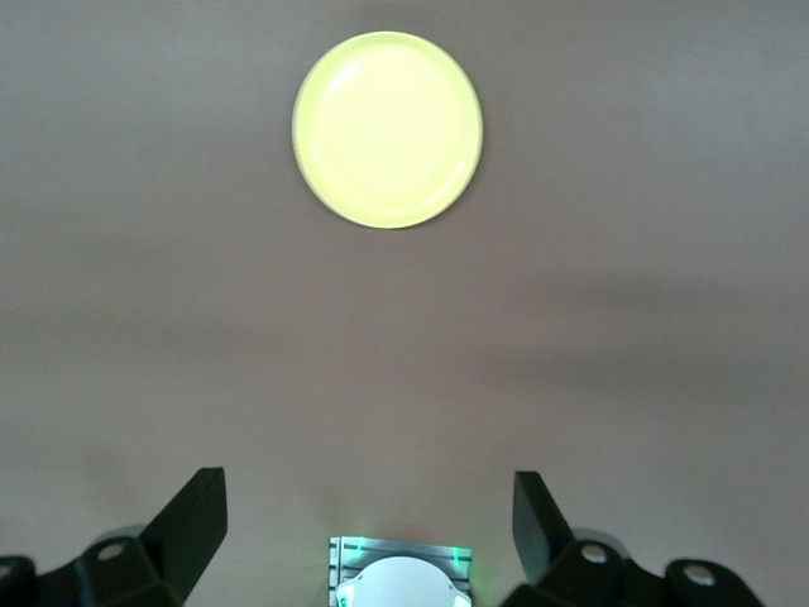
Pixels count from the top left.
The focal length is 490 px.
From this photo, how wide is the yellow plate @ (386, 119)?
a. 7.4 inches
b. 3.9 inches
a. 7.4 inches
